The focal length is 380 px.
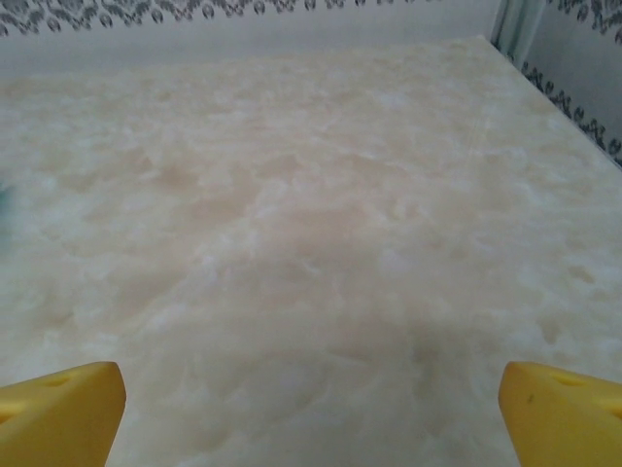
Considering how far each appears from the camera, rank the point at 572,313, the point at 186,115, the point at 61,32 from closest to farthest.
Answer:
the point at 572,313
the point at 186,115
the point at 61,32

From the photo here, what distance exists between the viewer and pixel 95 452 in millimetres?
83

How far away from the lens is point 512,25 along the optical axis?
0.461 metres

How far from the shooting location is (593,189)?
0.885 feet

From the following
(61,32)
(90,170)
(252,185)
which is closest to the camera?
(252,185)

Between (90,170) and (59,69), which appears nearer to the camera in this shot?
(90,170)

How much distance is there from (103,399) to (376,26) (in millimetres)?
498

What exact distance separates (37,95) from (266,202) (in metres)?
0.322

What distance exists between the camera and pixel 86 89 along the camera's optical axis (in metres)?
0.414

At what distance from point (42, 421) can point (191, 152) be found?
283 millimetres

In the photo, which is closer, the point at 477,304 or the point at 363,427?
the point at 363,427

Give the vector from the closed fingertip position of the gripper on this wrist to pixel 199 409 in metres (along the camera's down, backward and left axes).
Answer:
(0.046, -0.087, 0.054)

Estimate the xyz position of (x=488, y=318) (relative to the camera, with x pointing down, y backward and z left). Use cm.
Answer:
(4.4, -20.5, -9.6)

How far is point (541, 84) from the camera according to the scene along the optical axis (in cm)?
45.3

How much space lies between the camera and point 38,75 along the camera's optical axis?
17.51 inches

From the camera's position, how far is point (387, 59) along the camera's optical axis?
0.429 m

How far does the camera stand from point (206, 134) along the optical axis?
0.340 meters

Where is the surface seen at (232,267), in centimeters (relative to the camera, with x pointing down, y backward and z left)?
(1.8, -23.7, 4.9)

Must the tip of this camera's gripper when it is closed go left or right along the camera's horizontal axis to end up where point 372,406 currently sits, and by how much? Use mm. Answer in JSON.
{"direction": "right", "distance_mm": 28}

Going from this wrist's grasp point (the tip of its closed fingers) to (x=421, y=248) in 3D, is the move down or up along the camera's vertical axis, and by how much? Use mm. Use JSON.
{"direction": "up", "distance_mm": 28}

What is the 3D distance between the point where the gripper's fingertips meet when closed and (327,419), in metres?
0.095

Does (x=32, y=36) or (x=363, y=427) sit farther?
(x=32, y=36)

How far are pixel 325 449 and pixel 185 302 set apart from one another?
0.366 feet

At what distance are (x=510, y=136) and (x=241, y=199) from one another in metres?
0.228

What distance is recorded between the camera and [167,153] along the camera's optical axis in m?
0.324

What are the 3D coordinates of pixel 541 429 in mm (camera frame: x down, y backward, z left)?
(40, -79, -48)

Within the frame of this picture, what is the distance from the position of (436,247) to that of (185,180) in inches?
7.60
